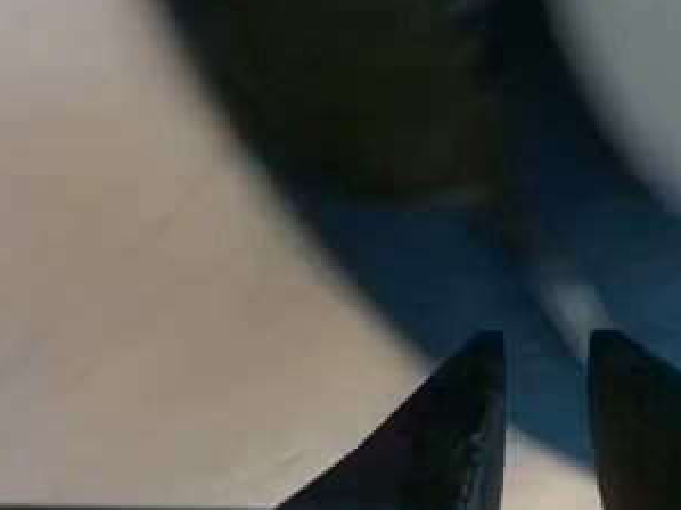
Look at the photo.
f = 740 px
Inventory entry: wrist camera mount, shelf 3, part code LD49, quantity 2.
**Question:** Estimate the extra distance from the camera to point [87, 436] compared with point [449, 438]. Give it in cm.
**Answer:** Measured from the camera, point [87, 436] sits behind point [449, 438] by 4.5 cm.

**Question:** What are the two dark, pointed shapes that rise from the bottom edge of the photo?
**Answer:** the gripper's fingers

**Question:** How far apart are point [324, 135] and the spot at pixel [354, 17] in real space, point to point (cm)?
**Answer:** Between point [324, 135] and the spot at pixel [354, 17], the distance is 1.9 cm.

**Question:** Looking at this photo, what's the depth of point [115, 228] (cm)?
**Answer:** From the viewpoint of this photo, point [115, 228] is 11.5 cm away.

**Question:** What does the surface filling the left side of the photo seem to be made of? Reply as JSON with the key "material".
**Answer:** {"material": "possibly light wood or laminate, too blurry to be sure"}

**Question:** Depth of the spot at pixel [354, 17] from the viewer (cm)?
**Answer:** The image puts the spot at pixel [354, 17] at a depth of 11.3 cm.

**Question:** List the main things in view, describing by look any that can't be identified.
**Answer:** pale surface, blurry blue curved object, dark brown shape, whitish shape, gripper fingers

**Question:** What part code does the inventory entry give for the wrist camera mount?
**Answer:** LD49

